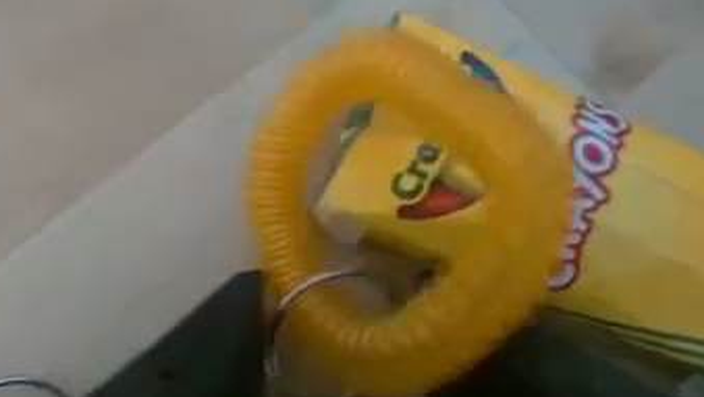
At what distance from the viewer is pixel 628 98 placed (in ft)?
0.408

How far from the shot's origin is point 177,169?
0.109 metres

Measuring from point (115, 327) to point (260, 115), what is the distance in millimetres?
42

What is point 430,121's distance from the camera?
0.287 ft

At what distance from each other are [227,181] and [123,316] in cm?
2.7

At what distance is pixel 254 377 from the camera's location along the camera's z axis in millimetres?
87

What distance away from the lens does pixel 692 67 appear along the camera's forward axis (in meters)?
0.128

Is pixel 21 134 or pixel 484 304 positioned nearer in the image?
pixel 484 304

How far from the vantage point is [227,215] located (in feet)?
0.358

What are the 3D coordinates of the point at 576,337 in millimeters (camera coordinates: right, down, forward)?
(29, 18, 92)

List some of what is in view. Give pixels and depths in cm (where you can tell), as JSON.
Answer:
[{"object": "yellow spiral coil keyring", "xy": [410, 210]}, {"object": "yellow crayon box", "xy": [690, 262], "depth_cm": 9.3}]

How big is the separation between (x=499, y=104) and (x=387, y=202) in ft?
0.062

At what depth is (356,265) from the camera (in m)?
0.096

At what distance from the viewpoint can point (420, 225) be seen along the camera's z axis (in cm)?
8.9

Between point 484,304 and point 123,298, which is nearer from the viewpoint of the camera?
point 484,304

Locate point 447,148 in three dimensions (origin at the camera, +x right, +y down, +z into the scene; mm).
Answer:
(12, -6, 89)
